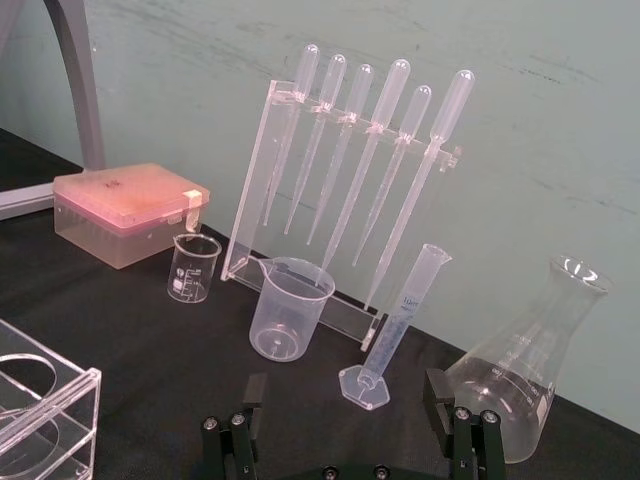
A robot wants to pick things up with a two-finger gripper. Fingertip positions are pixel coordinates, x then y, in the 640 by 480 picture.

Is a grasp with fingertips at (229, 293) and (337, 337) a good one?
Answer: Yes

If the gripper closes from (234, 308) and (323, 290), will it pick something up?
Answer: No

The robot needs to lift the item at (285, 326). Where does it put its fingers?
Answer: [[237, 287], [336, 321]]

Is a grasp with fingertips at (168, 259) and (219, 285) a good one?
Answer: Yes

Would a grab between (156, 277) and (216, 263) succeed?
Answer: No

